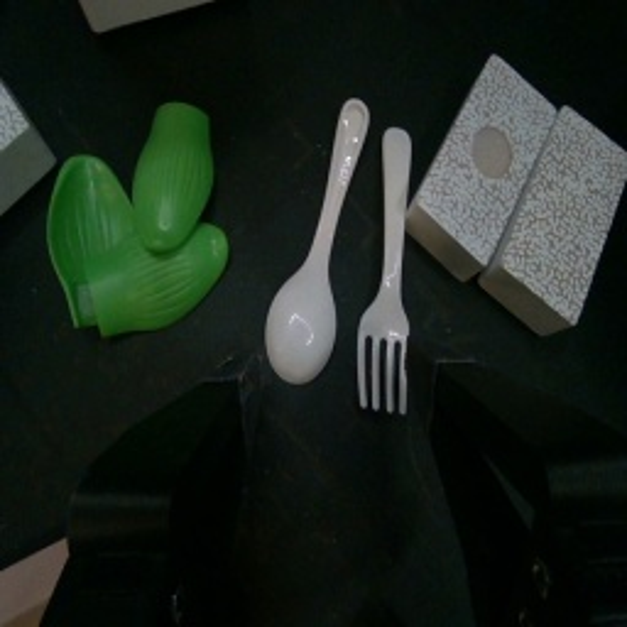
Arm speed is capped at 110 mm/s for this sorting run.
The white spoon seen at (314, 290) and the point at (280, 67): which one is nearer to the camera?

white spoon seen at (314, 290)

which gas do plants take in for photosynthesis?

Carbon dioxide

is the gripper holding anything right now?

No, the jaws are open and nothing is gripped between them.

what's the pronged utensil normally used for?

Picking up food to eat

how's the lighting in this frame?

It's dim, with the dark surface and black gripper nearly blending together.

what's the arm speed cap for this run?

110 mm/s

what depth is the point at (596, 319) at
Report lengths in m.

0.177

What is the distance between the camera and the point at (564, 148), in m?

0.171

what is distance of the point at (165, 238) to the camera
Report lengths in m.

0.159

